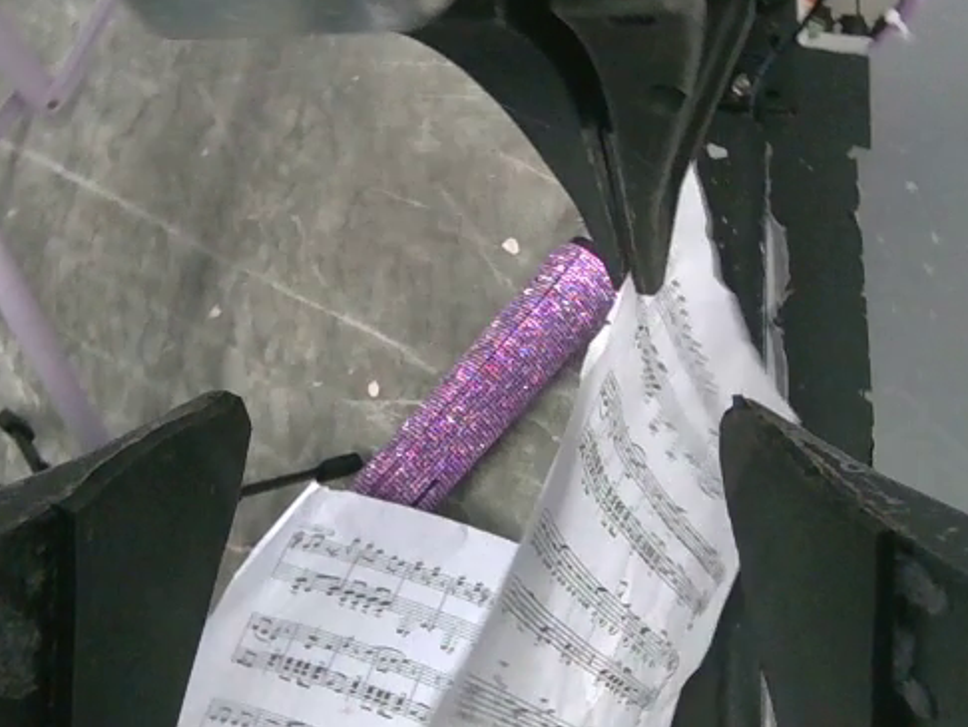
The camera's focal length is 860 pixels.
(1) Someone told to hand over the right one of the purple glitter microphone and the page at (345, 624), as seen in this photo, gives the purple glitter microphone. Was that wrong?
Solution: No
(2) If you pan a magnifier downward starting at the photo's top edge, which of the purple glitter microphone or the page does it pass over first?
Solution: The purple glitter microphone
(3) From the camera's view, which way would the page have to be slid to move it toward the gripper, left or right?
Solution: Right
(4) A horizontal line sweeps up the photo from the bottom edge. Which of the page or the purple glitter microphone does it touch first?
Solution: The page
